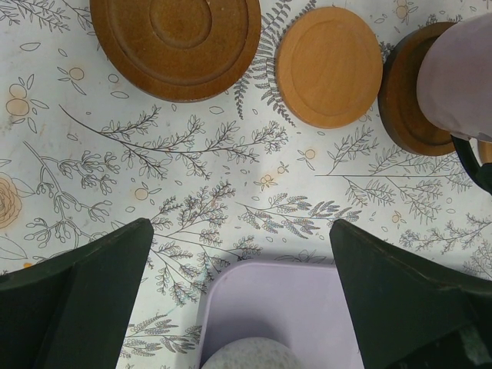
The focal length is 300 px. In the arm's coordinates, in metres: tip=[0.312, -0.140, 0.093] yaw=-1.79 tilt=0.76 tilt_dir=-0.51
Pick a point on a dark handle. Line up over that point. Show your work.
Dark handle: at (480, 174)
Spot straight below the gripper: (213, 196)
Offset right in the picture ≈ 0.179 m
Offset up in the picture ≈ 0.019 m
Picture right, in the arm's axes = (cos(yaw), sin(yaw)) = (cos(-1.79), sin(-1.79)) = (-0.217, -0.976)
Picture up, in the arm's axes = (-sin(yaw), cos(yaw)) = (0.976, -0.217)
Move = offset right × picture right + offset up × picture up = 0.179 × (-0.217, -0.976) + 0.019 × (0.976, -0.217) = (-0.020, -0.179) m
Goal = tip + move = (0.312, -0.140) + (-0.020, -0.179) = (0.292, -0.319) m
Length of the move = √((-0.020)² + (-0.179)²) = 0.180 m
Lined up to begin with (within 0.02 m)? 0.180 ≥ 0.02, so no
